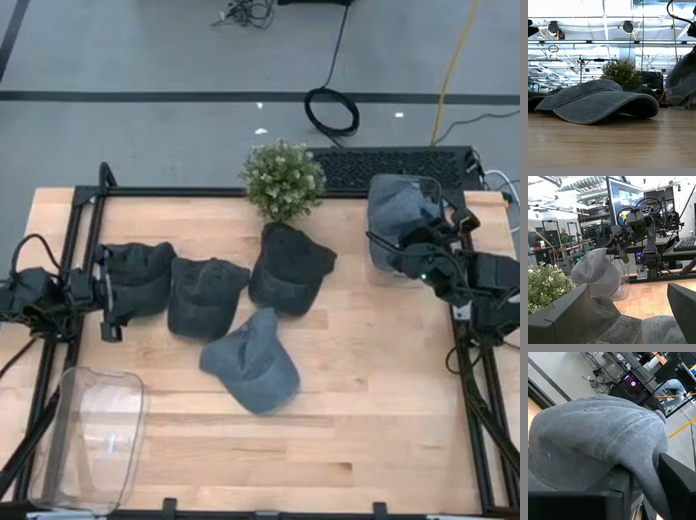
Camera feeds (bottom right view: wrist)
Operator: In the gripper frame, what is the left/right and up/down move toward the crown at (x=594, y=436)? Answer in a sentence.
Robot: To face the crown at (x=594, y=436) head-on, the hand should translate 30 mm to the left and 23 mm up.
